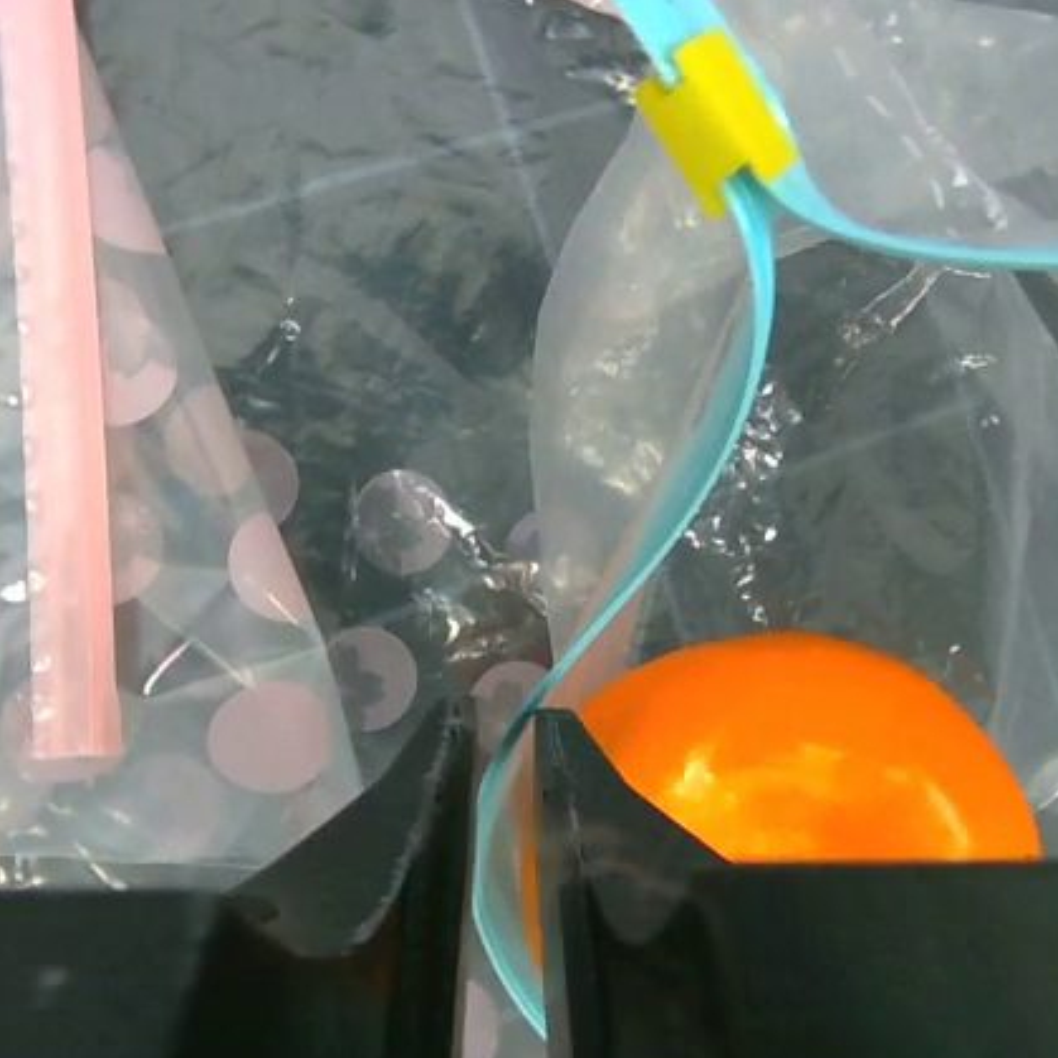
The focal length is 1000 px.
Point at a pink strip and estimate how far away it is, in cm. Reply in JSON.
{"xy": [56, 377], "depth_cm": 21.6}
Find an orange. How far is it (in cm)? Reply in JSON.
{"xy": [801, 753], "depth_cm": 15.4}
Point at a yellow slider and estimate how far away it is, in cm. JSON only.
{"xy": [705, 122], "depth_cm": 9.3}
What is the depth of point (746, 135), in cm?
9.2
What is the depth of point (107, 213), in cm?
22.2
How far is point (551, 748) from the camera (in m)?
0.12
